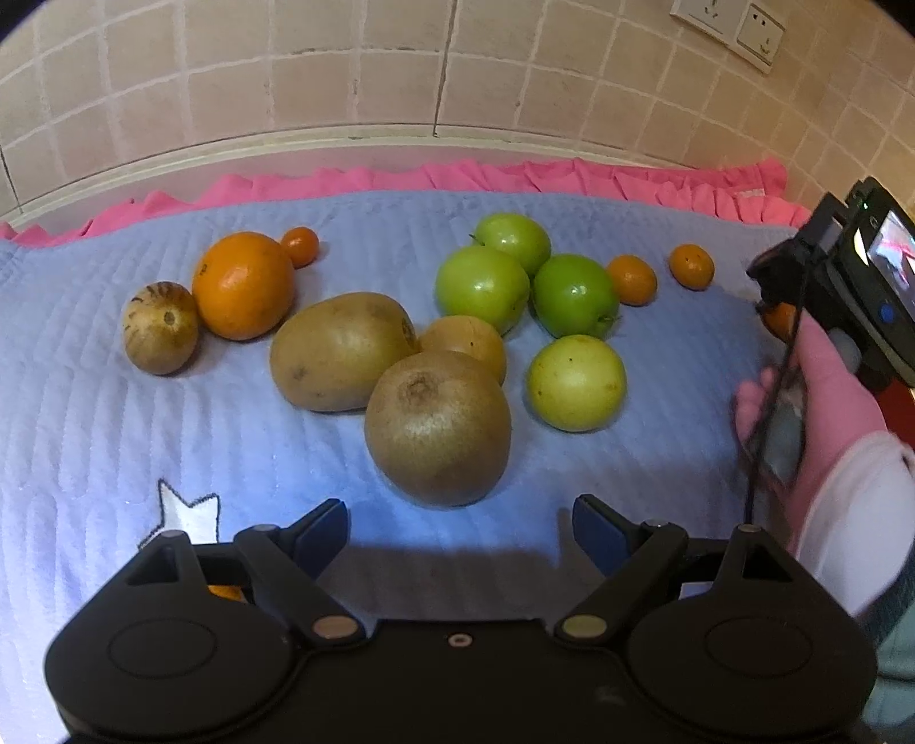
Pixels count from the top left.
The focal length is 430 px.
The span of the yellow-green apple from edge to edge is 0.049 meters.
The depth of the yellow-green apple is 0.188 meters.
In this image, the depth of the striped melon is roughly 0.161 meters.
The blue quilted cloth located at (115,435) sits 0.147 meters from the camera.
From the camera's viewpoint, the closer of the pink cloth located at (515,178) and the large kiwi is the large kiwi.
